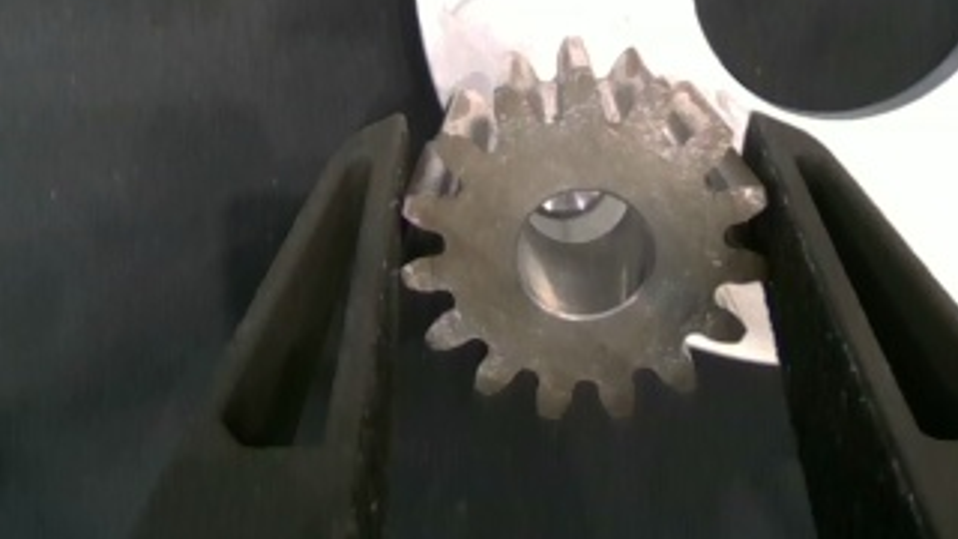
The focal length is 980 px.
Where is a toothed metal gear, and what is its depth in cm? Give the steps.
Location: (585, 187)
Opposite edges: (421, 166), (720, 288)
Size in the image = √((720 - 421)² + (288 - 166)²) = 323 px
True size ≈ 3.6 cm
Depth = focal length × true size / size in the image = 980 × 3.6 / 323 = 10.9 cm
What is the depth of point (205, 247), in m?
0.176
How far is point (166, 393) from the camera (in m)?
0.184
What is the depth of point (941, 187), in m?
0.160
